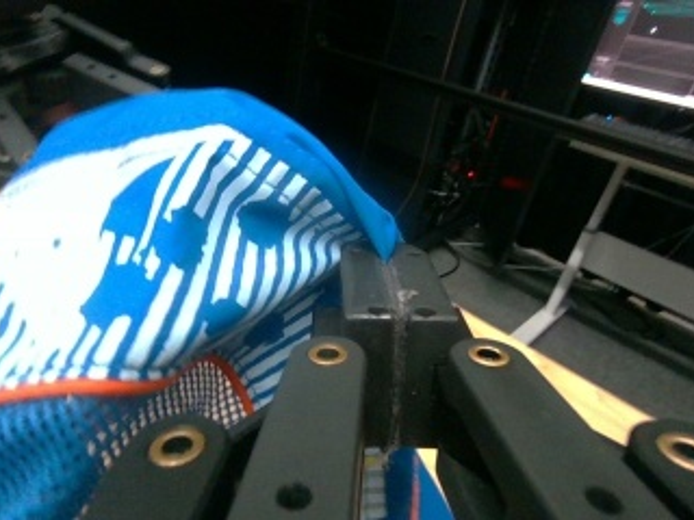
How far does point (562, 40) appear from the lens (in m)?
1.658

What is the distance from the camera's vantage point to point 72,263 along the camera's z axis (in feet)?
0.335

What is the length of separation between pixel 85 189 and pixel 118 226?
1.4cm

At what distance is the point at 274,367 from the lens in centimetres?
11.1

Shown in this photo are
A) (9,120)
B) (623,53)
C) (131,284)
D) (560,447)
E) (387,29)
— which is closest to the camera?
(560,447)

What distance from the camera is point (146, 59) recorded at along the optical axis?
21.5cm

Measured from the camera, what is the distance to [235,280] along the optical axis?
0.098 m

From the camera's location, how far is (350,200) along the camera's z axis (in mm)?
105

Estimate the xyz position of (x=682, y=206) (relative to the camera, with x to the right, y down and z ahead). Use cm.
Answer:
(116.4, -18.5, 166.4)

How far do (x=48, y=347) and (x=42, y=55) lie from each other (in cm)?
17.6

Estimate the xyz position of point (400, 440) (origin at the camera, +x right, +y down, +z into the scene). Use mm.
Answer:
(10, 34, 87)

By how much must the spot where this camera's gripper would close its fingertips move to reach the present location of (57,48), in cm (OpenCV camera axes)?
(-13.3, -10.2, 9.0)

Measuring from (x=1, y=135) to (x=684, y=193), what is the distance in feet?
6.439

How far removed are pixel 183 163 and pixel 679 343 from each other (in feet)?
7.215

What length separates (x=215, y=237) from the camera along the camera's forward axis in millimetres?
112

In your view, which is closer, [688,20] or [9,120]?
[9,120]

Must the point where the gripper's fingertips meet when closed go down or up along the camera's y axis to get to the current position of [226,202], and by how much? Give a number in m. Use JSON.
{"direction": "up", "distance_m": 0.023}

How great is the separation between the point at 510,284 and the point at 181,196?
205.8cm

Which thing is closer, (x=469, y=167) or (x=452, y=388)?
(x=452, y=388)

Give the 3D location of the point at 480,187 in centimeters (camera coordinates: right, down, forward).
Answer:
(60.4, -33.0, 216.1)

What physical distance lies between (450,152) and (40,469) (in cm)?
216.8

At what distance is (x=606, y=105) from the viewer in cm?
151.0

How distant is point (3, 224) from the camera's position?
91 mm

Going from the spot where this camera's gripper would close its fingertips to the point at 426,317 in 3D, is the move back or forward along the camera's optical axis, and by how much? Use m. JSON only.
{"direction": "back", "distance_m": 0.030}

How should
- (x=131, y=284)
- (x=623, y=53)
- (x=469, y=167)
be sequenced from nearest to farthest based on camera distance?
(x=131, y=284)
(x=623, y=53)
(x=469, y=167)

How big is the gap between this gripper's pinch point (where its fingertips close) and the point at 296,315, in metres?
0.018

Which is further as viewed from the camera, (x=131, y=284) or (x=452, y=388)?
(x=131, y=284)
